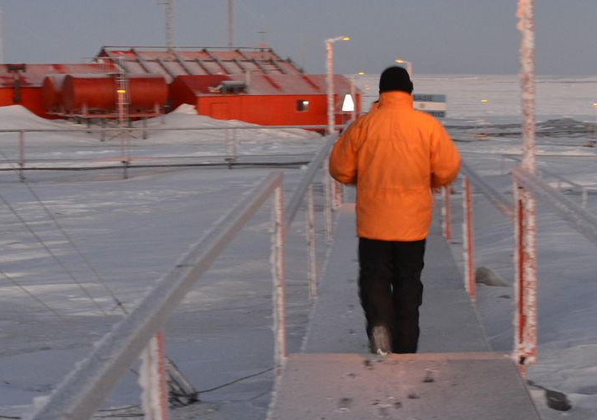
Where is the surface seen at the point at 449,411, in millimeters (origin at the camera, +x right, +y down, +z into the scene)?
(556, 740, 3799)

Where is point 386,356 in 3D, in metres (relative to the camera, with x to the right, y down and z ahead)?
(0.39, 0.65, 4.61)

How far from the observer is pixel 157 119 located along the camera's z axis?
36.1m

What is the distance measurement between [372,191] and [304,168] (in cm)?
206

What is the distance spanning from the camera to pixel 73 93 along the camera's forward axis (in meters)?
33.5

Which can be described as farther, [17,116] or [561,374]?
[17,116]

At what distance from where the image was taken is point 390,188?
4846 millimetres

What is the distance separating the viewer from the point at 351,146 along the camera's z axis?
491 cm

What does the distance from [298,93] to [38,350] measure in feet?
101

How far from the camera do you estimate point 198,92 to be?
36.7 metres

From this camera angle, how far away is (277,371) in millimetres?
4454

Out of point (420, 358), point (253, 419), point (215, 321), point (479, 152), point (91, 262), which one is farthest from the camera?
point (479, 152)

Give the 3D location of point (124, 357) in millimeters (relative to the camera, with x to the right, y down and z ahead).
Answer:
(-304, 257, 1809)

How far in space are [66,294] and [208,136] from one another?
25.7m

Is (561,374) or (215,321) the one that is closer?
(561,374)

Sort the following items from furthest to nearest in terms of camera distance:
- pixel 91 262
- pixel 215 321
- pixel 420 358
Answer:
pixel 91 262 > pixel 215 321 > pixel 420 358

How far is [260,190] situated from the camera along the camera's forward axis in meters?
4.11

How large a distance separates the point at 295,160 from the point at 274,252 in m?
21.5

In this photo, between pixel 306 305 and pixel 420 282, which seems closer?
pixel 420 282

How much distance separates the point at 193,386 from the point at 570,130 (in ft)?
132

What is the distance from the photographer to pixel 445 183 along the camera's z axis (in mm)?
4892

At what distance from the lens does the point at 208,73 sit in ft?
134

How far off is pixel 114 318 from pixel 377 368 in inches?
183
